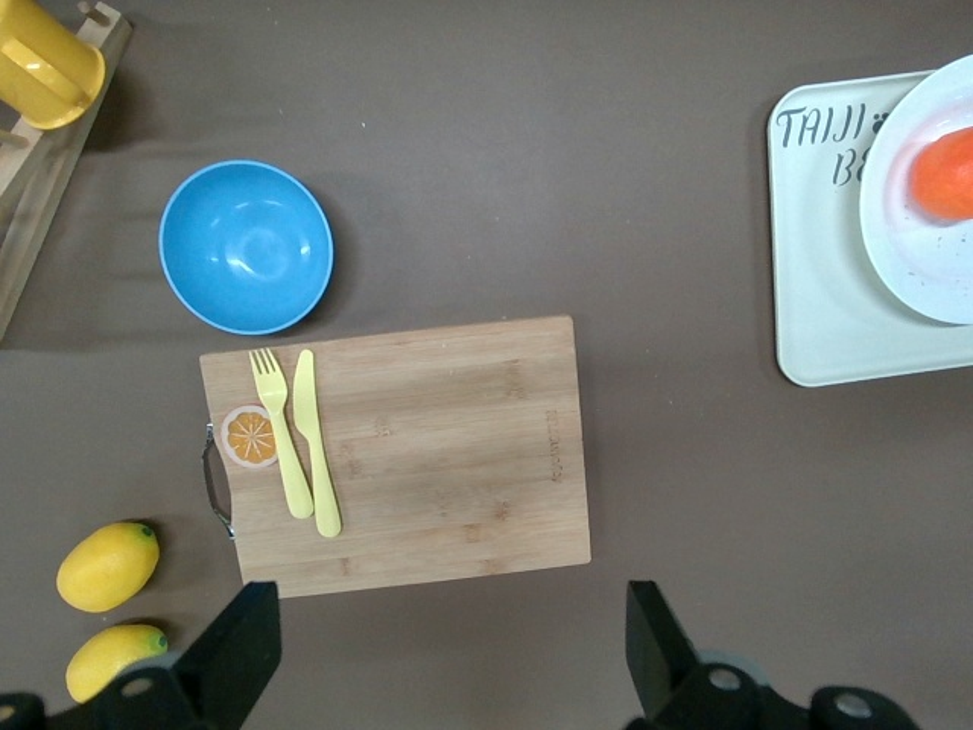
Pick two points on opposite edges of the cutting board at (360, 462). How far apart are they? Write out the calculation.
Physical span ~ 32.3 cm
Opposite edges: (227, 477), (581, 439)
Apparent span = sqrt((581 - 227)**2 + (477 - 439)**2) = 356 px
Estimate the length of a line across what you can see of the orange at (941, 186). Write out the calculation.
Physical span ~ 6.7 cm
Opposite edges: (941, 137), (941, 218)
Apparent span = 218 - 137 = 81 px
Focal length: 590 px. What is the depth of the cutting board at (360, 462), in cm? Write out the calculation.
Depth = focal length * physical span / apparent span = 590 * 32.3 / 356 = 53.5 cm
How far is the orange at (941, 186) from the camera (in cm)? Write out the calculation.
Depth = focal length * physical span / apparent span = 590 * 6.7 / 81 = 48.8 cm
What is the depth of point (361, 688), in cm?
58.4
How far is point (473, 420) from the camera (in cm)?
53.2
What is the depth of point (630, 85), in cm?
50.1
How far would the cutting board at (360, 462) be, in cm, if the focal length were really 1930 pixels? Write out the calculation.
Depth = focal length * physical span / apparent span = 1930 * 32.3 / 356 = 175.1 cm
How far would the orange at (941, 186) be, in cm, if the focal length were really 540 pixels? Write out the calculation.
Depth = focal length * physical span / apparent span = 540 * 6.7 / 81 = 44.7 cm
